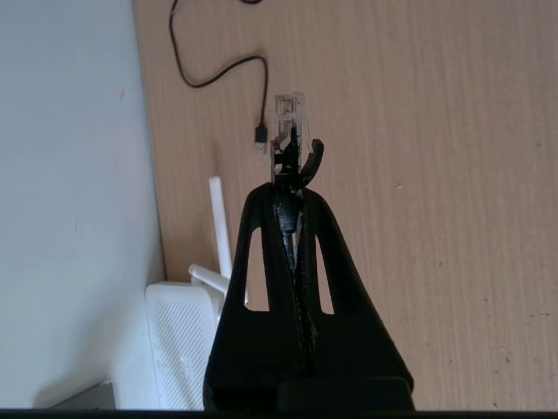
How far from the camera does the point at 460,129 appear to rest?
1.000 feet

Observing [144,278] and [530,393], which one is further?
[144,278]

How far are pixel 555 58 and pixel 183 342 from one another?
440mm

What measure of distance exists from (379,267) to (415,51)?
18.3 centimetres

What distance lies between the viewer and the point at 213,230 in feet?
1.470

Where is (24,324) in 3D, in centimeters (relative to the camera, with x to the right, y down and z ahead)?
(-26.2, 11.8, 36.9)

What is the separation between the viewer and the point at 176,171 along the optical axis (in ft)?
1.555

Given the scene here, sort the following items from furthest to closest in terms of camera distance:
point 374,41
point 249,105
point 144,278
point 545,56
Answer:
point 144,278 → point 249,105 → point 374,41 → point 545,56

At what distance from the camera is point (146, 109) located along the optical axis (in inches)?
19.84

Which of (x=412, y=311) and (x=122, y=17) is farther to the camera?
(x=122, y=17)

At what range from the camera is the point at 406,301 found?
1.113 feet

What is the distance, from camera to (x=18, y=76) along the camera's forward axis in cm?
38.5

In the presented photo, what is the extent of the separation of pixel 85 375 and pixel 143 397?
89 mm

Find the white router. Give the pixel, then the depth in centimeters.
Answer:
(179, 344), 45.6 centimeters

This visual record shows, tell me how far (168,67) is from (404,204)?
33.2 cm

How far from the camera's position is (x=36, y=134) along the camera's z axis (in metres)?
0.394

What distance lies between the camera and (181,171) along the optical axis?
0.470m

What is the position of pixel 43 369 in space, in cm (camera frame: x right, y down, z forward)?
(-24.9, 17.0, 38.0)
